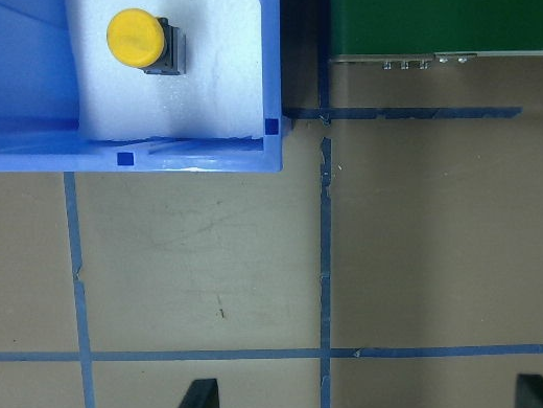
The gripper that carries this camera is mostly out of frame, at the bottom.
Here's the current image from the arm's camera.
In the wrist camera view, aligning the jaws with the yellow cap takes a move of 14.3cm left and 15.8cm up.
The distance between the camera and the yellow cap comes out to 32.9cm.
